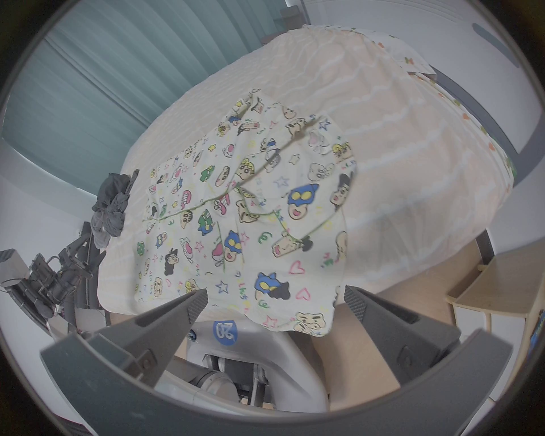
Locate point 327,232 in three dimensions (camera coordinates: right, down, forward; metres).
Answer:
(0.074, 0.019, 0.189)

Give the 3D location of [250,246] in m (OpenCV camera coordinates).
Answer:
(-0.033, 0.044, 0.223)

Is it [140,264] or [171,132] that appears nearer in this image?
[140,264]

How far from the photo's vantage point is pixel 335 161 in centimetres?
21.4

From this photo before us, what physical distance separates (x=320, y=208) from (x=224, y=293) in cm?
20.4

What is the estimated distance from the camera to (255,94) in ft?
1.06

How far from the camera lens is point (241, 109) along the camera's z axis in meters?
0.35

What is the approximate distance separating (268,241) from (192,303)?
0.492 ft

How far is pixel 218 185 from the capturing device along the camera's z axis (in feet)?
0.99

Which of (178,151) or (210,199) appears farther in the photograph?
(178,151)

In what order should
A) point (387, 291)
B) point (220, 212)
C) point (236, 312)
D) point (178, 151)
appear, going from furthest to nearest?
1. point (178, 151)
2. point (220, 212)
3. point (236, 312)
4. point (387, 291)

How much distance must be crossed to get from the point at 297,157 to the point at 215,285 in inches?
10.46

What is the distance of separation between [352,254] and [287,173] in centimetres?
16.2

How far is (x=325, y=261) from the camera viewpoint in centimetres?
17.8

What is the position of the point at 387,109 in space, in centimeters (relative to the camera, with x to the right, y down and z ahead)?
(23.3, -22.0, 20.4)

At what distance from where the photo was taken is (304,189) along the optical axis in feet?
0.63

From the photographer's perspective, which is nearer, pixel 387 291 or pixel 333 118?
pixel 387 291

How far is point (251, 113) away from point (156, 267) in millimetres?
465

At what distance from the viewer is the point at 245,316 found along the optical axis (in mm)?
214

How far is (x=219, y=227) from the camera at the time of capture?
262 mm

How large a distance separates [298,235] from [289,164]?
0.13 metres

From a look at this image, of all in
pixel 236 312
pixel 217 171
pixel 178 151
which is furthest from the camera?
pixel 178 151

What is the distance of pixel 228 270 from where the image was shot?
0.23 metres
